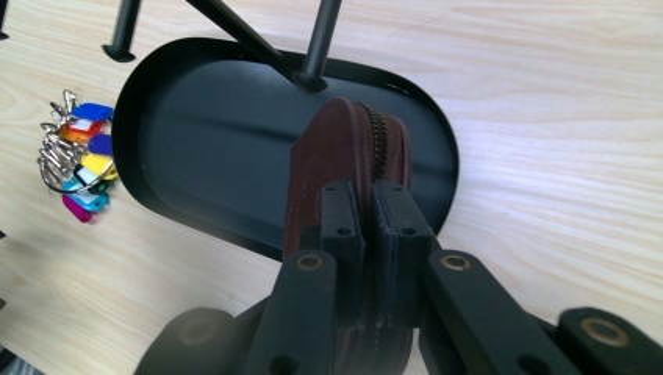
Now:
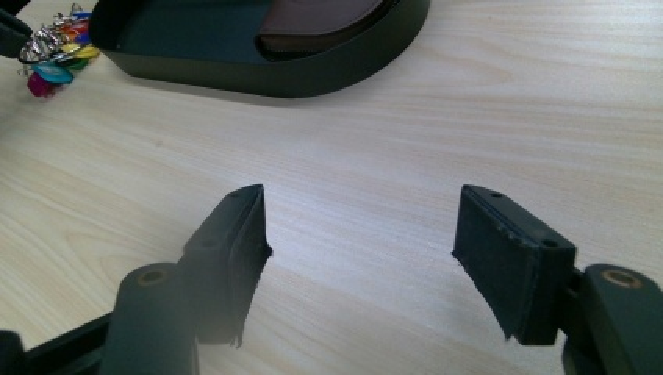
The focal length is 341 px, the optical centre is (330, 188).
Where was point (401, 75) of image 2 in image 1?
hidden
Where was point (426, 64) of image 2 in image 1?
hidden
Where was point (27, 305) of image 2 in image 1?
out of view
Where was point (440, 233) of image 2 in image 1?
out of view
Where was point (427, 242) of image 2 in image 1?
out of view
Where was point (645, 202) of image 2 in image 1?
out of view
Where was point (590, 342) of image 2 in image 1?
on the gripper
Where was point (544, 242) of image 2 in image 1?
on the gripper
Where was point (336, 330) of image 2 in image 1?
out of view
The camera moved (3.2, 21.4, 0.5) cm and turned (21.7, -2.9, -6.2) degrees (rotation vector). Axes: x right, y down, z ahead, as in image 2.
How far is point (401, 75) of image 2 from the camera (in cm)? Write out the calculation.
In image 1: hidden, so can't triangulate
Estimated depth: about 19.6 cm
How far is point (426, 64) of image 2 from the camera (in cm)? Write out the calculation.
In image 1: hidden, so can't triangulate
Estimated depth: about 19.4 cm
